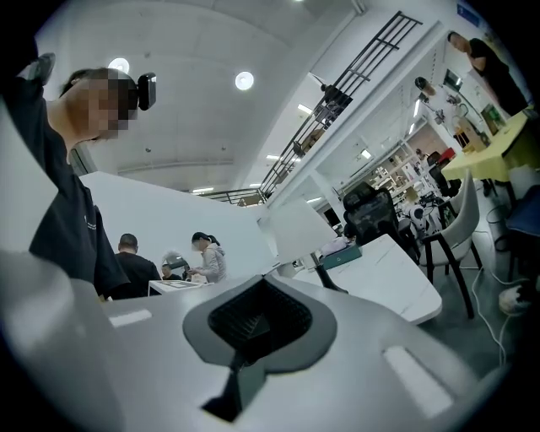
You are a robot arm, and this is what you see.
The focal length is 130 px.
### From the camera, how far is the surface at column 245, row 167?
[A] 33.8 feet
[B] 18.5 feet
[B]

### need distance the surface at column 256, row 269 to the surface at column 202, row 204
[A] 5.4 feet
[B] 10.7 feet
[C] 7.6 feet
[A]

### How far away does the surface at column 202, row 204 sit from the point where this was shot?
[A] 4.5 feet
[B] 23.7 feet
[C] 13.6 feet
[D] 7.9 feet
[D]

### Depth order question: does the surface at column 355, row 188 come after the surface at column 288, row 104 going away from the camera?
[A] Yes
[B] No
[B]

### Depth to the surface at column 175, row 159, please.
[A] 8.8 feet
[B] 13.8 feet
[B]

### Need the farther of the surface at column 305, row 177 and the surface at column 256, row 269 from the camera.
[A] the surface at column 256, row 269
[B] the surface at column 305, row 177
[B]

